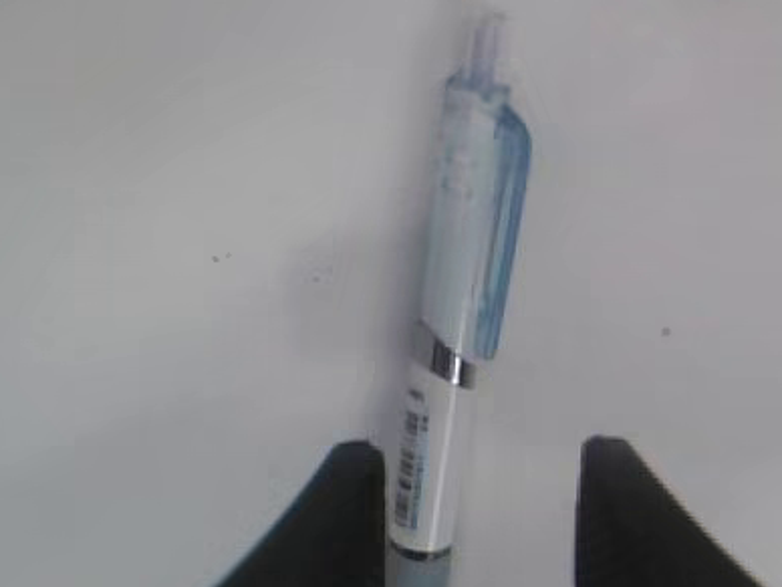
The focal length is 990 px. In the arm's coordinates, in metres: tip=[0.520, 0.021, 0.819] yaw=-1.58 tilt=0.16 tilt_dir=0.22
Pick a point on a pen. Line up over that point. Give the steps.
Pen: pixel (482, 154)
Going straight down, the gripper lands at: (487, 370)
Gap right in the image ≈ -0.001 m
Gap up in the image ≈ 0.038 m
Image right, in the arm's axes = (cos(yaw), sin(yaw)) = (cos(-1.58), sin(-1.58)) = (-0.009, -1.000)
Image up, in the arm's axes = (-sin(yaw), cos(yaw)) = (1.000, -0.009)
Move = gap right · image right + gap up · image up = -0.001 · (-0.009, -1.000) + 0.038 · (1.000, -0.009) = (0.038, 0.001) m
New position = tip + move = (0.520, 0.021) + (0.038, 0.001) = (0.558, 0.022) m
Length of the move = √(0.038² + 0.001²) = 0.038 m
Lined up already (within 0.02 m)? 0.038 ≥ 0.02, so no
